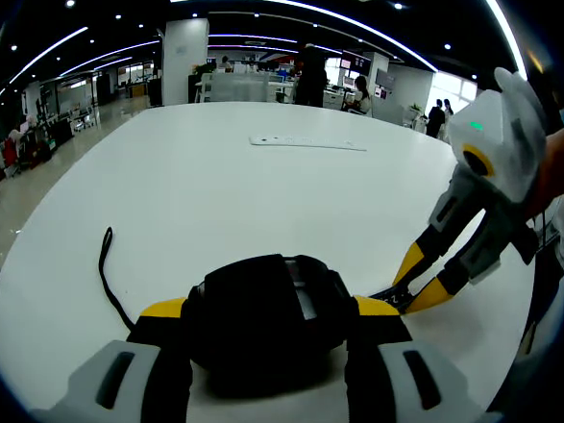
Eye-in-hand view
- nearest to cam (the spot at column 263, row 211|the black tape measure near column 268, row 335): the black tape measure near column 268, row 335
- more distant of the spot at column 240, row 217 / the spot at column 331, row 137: the spot at column 331, row 137
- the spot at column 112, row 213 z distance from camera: 19.3 cm
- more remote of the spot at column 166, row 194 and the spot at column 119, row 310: the spot at column 166, row 194
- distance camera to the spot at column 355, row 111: 269.9 cm
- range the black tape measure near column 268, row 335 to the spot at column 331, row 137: 53.4 cm
